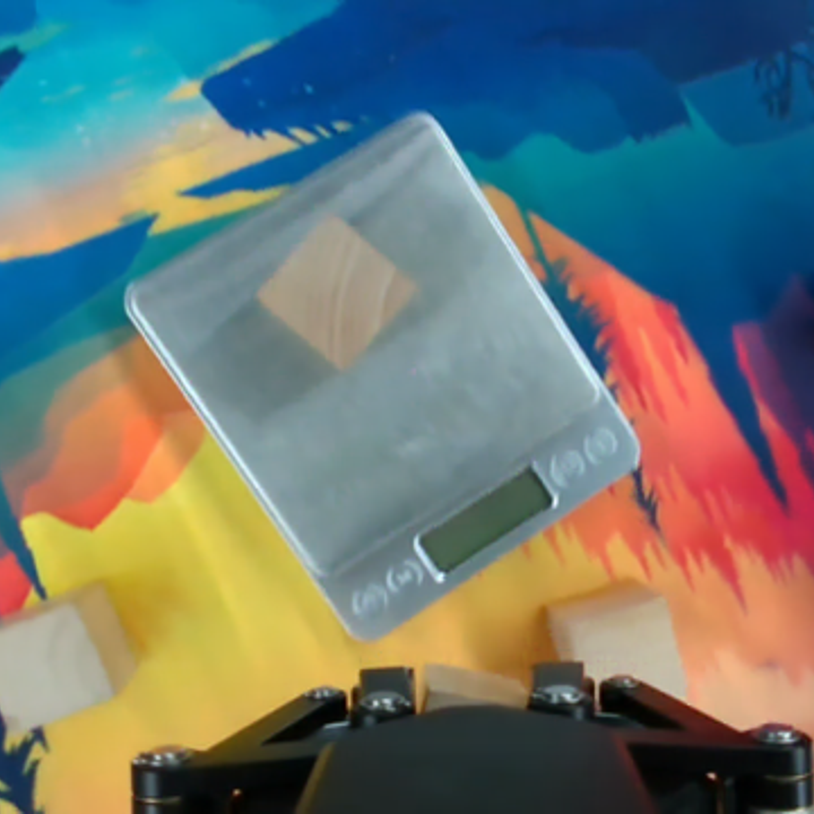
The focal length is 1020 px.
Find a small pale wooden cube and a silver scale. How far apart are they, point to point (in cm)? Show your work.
Small pale wooden cube: pixel (613, 631), depth ≈ 29.9 cm
Silver scale: pixel (351, 326), depth ≈ 26.6 cm
Gap across the image ≈ 11.3 cm
Depth gap = 29.9 − 26.6 = 3.3 cm
Distance = √(gap across the image² + depth gap²) = √(11.3² + 3.3²) = 11.8 cm
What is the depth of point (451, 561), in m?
0.31
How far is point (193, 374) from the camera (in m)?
0.29
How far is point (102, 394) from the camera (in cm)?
30.3
